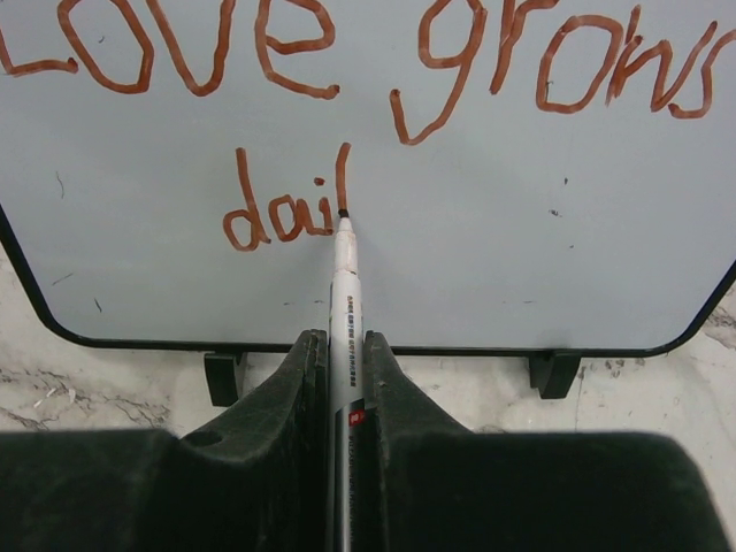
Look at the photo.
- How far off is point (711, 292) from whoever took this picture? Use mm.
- around 215 mm
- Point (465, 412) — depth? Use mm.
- around 255 mm
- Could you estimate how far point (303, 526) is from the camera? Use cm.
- around 5.7 cm
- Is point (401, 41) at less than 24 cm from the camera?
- yes
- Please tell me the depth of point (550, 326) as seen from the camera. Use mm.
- around 226 mm
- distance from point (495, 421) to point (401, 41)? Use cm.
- around 18.9 cm
